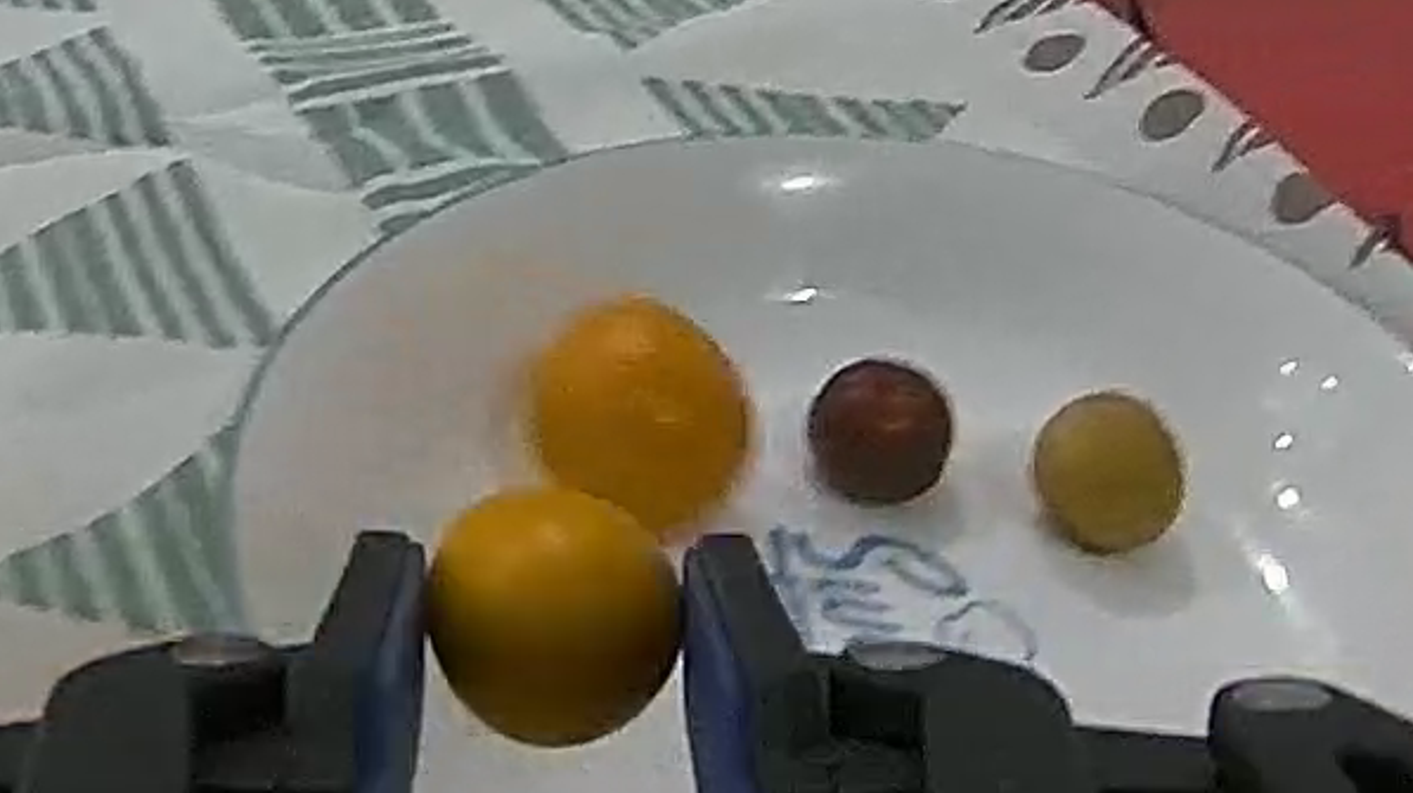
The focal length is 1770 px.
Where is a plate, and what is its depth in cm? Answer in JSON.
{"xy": [1362, 538], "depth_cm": 27.5}
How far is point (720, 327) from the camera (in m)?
0.33
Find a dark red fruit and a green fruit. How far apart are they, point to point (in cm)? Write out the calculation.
Dark red fruit: at (876, 432), depth ≈ 29.6 cm
Green fruit: at (1113, 474), depth ≈ 28.7 cm
Offset across the image ≈ 4.1 cm
Depth offset = 29.6 − 28.7 = 0.9 cm
Straight-line distance = √(offset across the image² + depth offset²) = √(4.1² + 0.9²) = 4.2 cm
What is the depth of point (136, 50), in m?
0.44
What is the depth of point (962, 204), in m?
0.34
